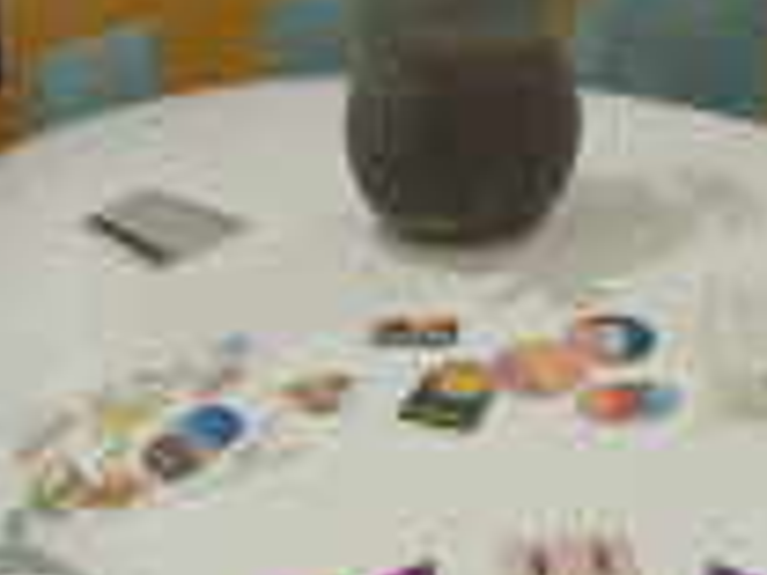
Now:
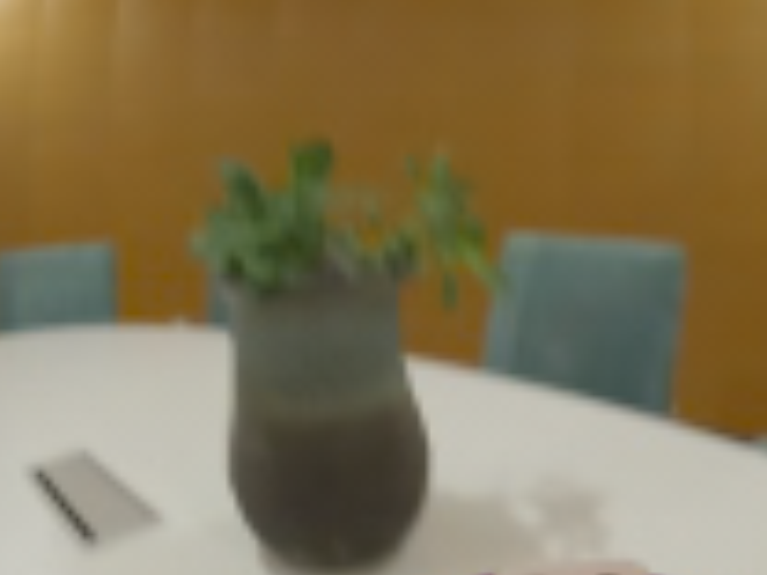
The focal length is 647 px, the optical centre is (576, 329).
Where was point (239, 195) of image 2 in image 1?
out of view
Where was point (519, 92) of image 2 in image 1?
out of view
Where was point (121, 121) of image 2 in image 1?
out of view
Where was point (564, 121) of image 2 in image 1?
out of view
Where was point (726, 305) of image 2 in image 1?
out of view
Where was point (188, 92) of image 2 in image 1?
out of view
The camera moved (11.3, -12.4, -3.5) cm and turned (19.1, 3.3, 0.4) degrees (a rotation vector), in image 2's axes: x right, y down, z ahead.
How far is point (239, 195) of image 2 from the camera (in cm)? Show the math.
Match in image 1: out of view, so can't triangulate
Depth ≈ 44.8 cm
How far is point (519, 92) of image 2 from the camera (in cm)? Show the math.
Match in image 1: out of view, so can't triangulate
Depth ≈ 275.1 cm
